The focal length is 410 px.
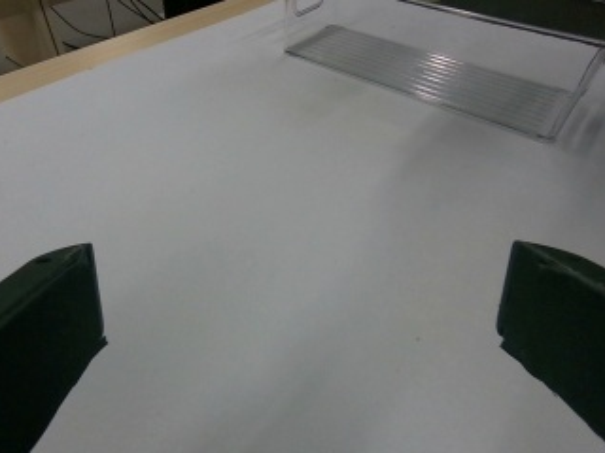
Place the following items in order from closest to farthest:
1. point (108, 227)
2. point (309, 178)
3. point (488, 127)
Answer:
point (108, 227) → point (309, 178) → point (488, 127)

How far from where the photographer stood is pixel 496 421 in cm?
17.9

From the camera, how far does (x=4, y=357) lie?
0.058m

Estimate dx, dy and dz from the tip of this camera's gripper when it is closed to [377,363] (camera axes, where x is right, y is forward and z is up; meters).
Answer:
(0.034, 0.078, -0.056)

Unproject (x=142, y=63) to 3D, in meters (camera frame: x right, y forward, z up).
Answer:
(-0.151, 0.375, 0.155)

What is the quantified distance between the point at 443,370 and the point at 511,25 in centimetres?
24.3

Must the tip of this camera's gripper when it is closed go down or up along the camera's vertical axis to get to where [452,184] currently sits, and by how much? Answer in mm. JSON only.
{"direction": "up", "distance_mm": 36}

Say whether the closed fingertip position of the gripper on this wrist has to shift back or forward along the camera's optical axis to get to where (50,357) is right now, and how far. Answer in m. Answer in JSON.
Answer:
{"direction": "back", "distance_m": 0.045}

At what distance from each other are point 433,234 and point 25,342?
22.7 cm

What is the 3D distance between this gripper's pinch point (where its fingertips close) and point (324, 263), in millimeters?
117

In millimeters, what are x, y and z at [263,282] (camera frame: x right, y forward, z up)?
(-21, 217, -30)

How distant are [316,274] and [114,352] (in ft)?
0.353

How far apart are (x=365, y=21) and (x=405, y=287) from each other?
13.70 inches

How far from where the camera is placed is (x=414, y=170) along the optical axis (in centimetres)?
29.5

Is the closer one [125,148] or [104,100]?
[125,148]

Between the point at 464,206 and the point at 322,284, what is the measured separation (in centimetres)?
11.6

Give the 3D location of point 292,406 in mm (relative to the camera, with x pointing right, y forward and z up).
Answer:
(-5, 174, -77)

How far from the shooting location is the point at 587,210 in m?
0.280

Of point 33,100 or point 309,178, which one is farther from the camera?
point 33,100

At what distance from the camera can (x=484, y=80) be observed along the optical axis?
1.262 feet

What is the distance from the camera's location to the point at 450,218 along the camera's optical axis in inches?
10.42

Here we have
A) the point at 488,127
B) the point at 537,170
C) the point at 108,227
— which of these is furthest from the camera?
the point at 488,127

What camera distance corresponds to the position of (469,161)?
1.009 ft

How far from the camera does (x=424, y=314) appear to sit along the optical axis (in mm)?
213

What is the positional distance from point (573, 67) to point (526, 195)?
197 mm

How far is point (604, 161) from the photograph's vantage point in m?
0.320
